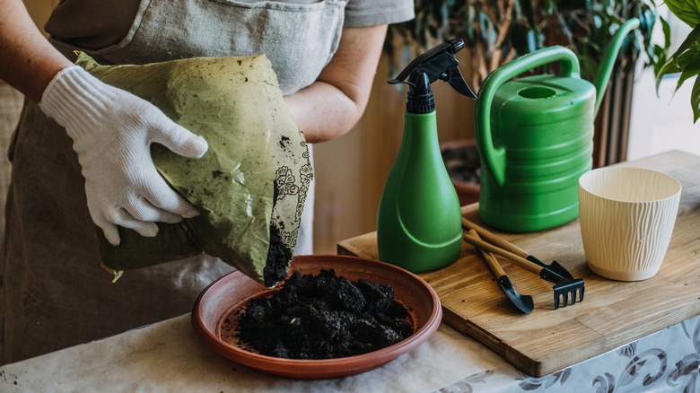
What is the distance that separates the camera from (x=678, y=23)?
7.64ft

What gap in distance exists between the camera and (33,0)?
5.76 ft

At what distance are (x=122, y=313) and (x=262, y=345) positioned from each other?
0.54m

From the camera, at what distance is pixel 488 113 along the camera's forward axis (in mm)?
1213

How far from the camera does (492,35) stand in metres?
2.37

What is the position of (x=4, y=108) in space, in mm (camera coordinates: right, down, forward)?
(-782, -200, 1646)

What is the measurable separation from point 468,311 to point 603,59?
603mm

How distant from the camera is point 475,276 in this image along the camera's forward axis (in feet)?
3.76

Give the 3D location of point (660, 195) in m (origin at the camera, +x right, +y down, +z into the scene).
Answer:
(0.50, 0.00, 1.17)

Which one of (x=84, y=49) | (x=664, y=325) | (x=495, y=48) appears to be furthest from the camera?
(x=495, y=48)

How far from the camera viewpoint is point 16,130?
4.60ft

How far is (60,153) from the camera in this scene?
4.25ft

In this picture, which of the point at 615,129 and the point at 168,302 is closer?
the point at 168,302

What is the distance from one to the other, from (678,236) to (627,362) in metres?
0.37

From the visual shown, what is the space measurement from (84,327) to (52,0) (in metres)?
0.86

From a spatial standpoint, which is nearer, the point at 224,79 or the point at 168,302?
the point at 224,79

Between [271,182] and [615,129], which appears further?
[615,129]

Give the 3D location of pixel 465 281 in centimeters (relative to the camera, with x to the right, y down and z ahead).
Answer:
(18, 13, 113)

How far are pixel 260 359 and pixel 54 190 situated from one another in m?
0.65

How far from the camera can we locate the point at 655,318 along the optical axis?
1.01 m

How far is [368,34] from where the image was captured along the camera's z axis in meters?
1.40

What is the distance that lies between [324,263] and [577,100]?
525 mm

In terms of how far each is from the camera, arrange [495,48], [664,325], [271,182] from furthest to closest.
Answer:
[495,48] → [664,325] → [271,182]
